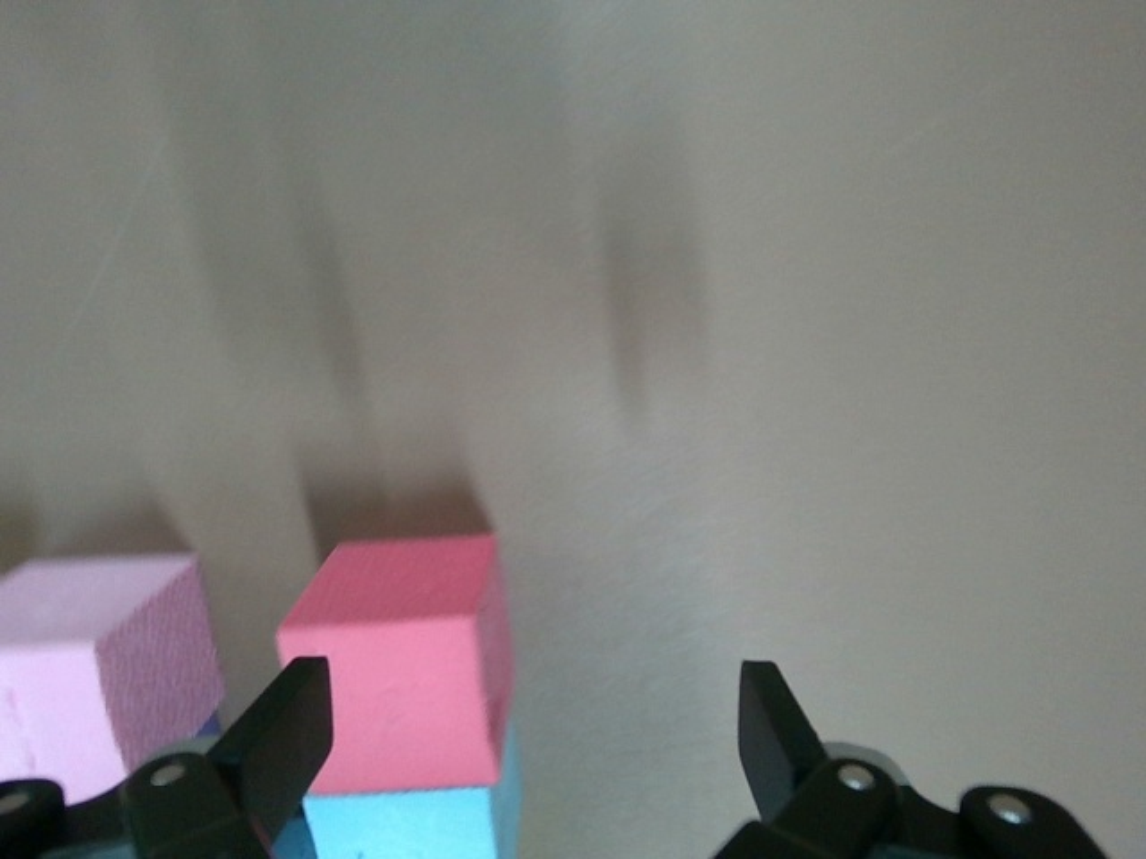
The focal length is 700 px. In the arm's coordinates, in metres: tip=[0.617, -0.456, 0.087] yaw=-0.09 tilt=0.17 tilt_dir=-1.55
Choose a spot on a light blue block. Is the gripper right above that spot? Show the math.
Light blue block: at (403, 827)
Where the gripper would land: (545, 541)
Offset right in the picture ≈ -0.044 m
Offset up in the picture ≈ -0.066 m
Picture right, in the arm's axes = (cos(yaw), sin(yaw)) = (cos(-0.09), sin(-0.09)) = (0.996, -0.090)
Picture up, in the arm's axes = (-sin(yaw), cos(yaw)) = (0.090, 0.996)
Move = offset right × picture right + offset up × picture up = -0.044 × (0.996, -0.090) + (-0.066) × (0.090, 0.996) = (-0.050, -0.062) m
Goal = tip + move = (0.617, -0.456) + (-0.050, -0.062) = (0.567, -0.518) m
Distance to move = √((-0.050)² + (-0.062)²) = 0.080 m
Lined up (within 0.02 m)? 0.080 ≥ 0.02, so no
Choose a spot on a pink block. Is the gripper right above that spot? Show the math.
Pink block: at (97, 671)
Where the gripper would land: (545, 541)
Offset right in the picture ≈ -0.129 m
Offset up in the picture ≈ -0.013 m
Picture right, in the arm's axes = (cos(yaw), sin(yaw)) = (cos(-0.09), sin(-0.09)) = (0.996, -0.090)
Picture up, in the arm's axes = (-sin(yaw), cos(yaw)) = (0.090, 0.996)
Move = offset right × picture right + offset up × picture up = -0.129 × (0.996, -0.090) + (-0.013) × (0.090, 0.996) = (-0.130, -0.001) m
Goal = tip + move = (0.617, -0.456) + (-0.130, -0.001) = (0.487, -0.457) m
Distance to move = √((-0.130)² + (-0.001)²) = 0.130 m
Lined up (within 0.02 m)? 0.130 ≥ 0.02, so no
